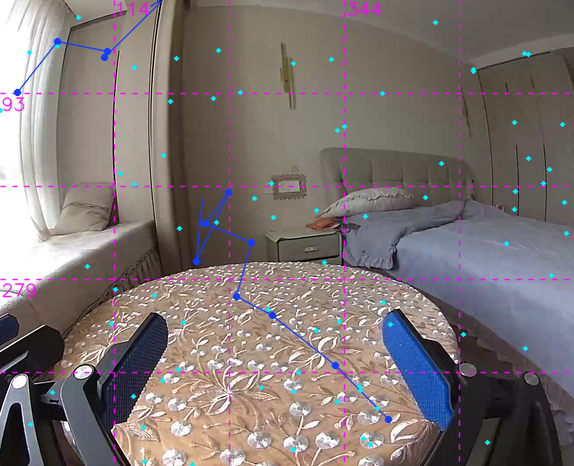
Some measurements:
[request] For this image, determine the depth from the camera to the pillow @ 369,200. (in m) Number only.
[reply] 1.74
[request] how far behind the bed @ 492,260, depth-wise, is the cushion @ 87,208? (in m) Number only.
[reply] 0.40
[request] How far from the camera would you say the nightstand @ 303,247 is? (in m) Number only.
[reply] 1.80
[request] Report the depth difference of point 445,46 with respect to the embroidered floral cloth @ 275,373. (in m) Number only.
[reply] 1.97
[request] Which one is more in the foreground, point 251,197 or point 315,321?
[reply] point 315,321
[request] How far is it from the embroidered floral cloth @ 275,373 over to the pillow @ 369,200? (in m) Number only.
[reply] 1.58
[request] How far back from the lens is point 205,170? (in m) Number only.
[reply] 1.86
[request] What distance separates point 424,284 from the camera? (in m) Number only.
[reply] 1.08
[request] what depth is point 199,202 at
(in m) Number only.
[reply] 1.89
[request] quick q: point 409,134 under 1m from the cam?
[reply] no
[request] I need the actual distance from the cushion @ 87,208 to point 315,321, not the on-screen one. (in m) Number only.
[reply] 1.44
